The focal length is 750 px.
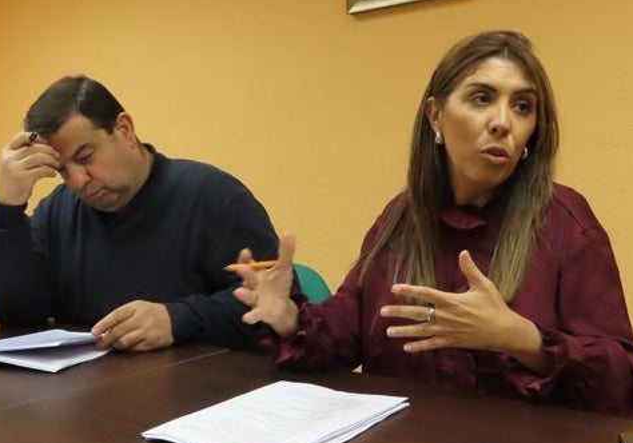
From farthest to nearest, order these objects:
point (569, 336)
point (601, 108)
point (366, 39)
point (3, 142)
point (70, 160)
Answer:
point (3, 142)
point (366, 39)
point (601, 108)
point (70, 160)
point (569, 336)

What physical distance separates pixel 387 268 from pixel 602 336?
0.42 m

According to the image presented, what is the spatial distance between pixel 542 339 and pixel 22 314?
1.24 m

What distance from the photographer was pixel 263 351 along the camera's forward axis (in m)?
1.63

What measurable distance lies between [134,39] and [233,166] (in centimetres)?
81

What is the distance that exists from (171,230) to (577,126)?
3.94 feet

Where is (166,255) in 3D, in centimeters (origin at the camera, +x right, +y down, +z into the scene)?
(-37, 8, 182)

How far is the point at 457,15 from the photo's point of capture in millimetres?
2364

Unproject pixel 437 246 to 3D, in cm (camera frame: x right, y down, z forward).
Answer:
(23, 5, 143)

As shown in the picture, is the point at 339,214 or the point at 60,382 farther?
the point at 339,214

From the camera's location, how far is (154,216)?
185cm

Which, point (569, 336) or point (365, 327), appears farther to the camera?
point (365, 327)

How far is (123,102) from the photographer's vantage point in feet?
10.9

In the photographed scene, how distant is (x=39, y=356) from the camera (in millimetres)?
1401

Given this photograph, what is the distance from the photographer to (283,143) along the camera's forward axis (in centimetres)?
281

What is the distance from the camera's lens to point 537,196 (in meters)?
1.37

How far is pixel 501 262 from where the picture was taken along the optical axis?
4.38 ft

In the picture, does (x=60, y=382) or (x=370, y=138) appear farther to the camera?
(x=370, y=138)

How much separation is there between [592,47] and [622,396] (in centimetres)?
126

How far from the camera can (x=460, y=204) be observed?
1460mm

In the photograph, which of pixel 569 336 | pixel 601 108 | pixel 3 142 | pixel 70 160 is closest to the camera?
pixel 569 336

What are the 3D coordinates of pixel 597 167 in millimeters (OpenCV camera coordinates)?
(797, -154, 2180)

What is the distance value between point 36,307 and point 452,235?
3.38ft
